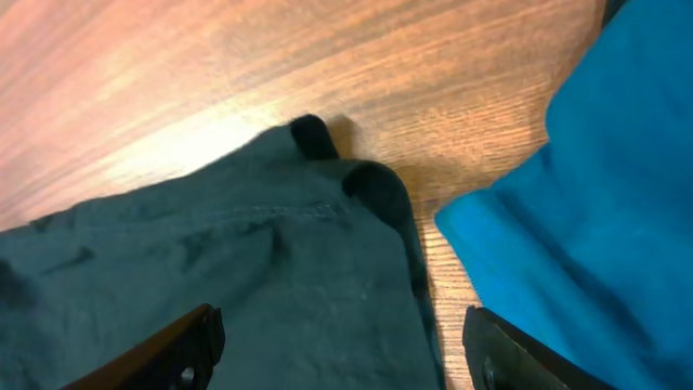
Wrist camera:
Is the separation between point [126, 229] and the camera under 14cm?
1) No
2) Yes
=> 1)
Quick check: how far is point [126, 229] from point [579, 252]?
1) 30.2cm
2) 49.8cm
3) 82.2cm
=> 1)
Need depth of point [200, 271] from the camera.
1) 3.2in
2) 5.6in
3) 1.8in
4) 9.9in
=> 4)
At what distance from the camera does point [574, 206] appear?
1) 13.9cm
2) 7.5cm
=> 1)
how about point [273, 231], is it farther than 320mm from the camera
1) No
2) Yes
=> 1)
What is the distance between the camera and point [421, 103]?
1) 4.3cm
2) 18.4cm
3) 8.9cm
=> 2)
